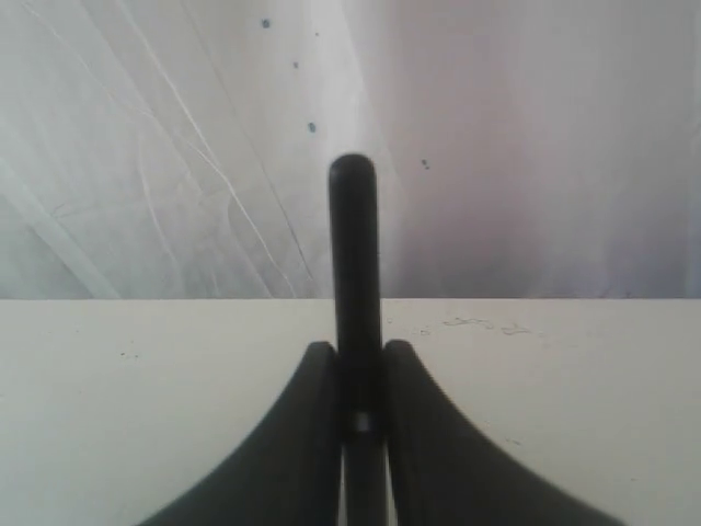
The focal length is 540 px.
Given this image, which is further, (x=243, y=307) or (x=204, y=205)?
(x=204, y=205)

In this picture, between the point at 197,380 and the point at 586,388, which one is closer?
the point at 586,388

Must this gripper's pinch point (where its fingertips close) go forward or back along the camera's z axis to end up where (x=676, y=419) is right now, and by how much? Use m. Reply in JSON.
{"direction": "forward", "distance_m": 0.233}

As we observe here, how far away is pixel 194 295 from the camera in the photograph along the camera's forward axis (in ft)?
2.68

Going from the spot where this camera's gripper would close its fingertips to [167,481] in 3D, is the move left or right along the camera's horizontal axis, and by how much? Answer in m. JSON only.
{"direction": "left", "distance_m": 0.150}

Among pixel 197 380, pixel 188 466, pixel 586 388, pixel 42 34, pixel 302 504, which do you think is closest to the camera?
pixel 302 504

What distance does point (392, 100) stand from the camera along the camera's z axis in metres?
0.48

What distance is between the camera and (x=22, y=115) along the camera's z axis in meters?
0.66

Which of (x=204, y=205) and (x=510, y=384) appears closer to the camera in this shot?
(x=510, y=384)

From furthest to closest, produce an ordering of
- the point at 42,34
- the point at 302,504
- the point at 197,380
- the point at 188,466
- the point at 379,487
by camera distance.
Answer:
the point at 42,34 > the point at 197,380 > the point at 188,466 > the point at 379,487 > the point at 302,504

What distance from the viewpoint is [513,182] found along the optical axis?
19.52 inches

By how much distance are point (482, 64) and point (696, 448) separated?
0.999ft

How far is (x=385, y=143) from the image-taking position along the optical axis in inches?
20.00

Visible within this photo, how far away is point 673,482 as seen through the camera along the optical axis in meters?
0.33

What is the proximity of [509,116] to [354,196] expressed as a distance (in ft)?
1.27

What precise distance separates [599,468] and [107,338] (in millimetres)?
515

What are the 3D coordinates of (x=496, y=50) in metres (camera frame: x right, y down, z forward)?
(0.114, -0.146, 0.420)

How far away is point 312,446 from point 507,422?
347mm

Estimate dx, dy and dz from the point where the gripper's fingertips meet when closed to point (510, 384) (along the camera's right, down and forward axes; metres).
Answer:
(0.121, 0.075, 0.290)

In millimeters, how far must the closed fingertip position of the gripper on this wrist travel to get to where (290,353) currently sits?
399

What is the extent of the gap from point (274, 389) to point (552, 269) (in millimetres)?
302

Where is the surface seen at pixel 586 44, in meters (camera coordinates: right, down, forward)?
(0.174, -0.143, 0.398)

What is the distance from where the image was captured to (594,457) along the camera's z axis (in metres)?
0.35

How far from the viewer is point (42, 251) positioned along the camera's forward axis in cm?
86.0

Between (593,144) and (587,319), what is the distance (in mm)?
144

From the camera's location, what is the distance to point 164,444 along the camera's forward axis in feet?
1.56

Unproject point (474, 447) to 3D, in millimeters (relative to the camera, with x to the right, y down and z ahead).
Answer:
(18, 29, 76)
